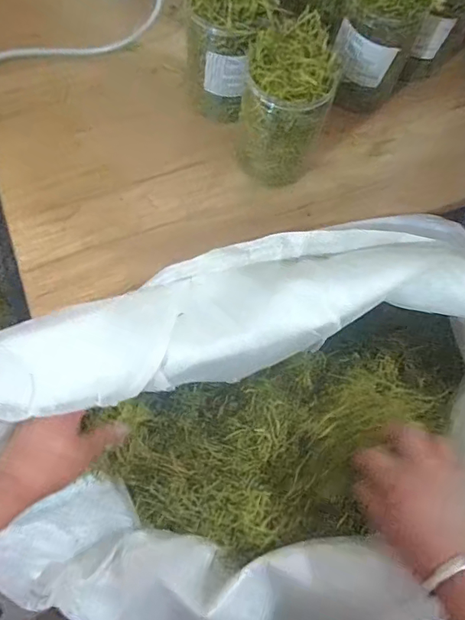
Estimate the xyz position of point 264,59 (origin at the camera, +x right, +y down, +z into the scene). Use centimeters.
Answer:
(2.7, -21.5, 39.3)

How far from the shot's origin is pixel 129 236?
18.63 inches

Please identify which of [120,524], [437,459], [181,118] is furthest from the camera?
[181,118]

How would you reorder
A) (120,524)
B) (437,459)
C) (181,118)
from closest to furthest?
1. (437,459)
2. (120,524)
3. (181,118)

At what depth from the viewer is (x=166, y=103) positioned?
532mm

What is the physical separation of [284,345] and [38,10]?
551mm

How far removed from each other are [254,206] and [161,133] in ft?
0.455

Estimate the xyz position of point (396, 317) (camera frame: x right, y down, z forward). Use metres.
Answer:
(0.198, 0.009, 0.550)

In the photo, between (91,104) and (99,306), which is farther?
(91,104)

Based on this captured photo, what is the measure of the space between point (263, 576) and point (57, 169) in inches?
17.53

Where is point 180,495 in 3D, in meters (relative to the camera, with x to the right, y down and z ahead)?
(-0.050, 0.181, 0.443)

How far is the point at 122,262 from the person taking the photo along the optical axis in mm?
463

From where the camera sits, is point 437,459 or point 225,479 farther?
point 225,479

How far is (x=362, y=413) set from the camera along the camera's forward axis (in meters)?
0.443

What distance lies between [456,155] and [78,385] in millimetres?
472

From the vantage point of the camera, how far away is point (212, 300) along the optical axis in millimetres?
405

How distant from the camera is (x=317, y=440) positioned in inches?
17.11

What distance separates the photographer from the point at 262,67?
15.48 inches

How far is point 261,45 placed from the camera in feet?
1.287

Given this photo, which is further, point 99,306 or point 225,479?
point 225,479

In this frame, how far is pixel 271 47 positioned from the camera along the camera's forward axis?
39.1cm

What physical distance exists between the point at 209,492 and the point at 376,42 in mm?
472

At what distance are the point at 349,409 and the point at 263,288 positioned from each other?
153 millimetres
